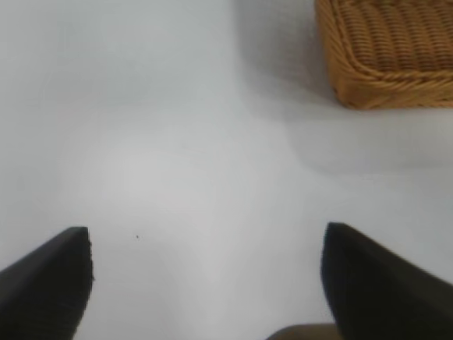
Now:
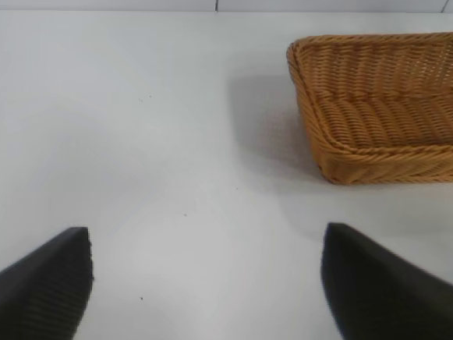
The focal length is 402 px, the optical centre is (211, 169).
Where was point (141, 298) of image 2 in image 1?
[137, 236]
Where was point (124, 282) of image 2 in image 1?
[118, 218]
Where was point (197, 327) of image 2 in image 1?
[196, 265]
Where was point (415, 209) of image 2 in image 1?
[435, 138]
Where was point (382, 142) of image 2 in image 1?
[408, 58]
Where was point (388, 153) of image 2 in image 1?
[420, 79]
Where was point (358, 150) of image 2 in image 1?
[385, 76]
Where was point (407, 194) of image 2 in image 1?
[429, 120]
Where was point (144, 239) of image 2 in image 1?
[138, 170]
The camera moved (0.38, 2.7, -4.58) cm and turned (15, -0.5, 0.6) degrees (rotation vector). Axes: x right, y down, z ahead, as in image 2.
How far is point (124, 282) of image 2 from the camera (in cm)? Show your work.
In image 1: (118, 218)
Lens distortion: small
With the camera's turn undone = (118, 218) rotated by (-15, 0.5, -0.6) degrees = (116, 332)
Shift in y = 332 − 282 = 50 px
Pixels from centre = 332 − 169 = 163 px
Depth = (focal length × move down − pixels from centre × move ahead) ÷ shift = (402 × 2.7 − 163 × (-4.58)) ÷ 50 = (1085.4 − (-746.54)) ÷ 50 = 1831.94 ÷ 50 = 36.6 cm
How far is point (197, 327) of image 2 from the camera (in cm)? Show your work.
In image 1: (196, 265)
Lens distortion: small
With the camera's turn undone = (196, 265) rotated by (-15, 0.5, -0.6) degrees = (200, 387)
Shift in y = 387 − 327 = 60 px
Pixels from centre = 387 − 169 = 218 px
Depth = (focal length × move down − pixels from centre × move ahead) ÷ shift = (402 × 2.7 − 218 × (-4.58)) ÷ 60 = (1085.4 − (-998.44)) ÷ 60 = 2083.84 ÷ 60 = 34.7 cm
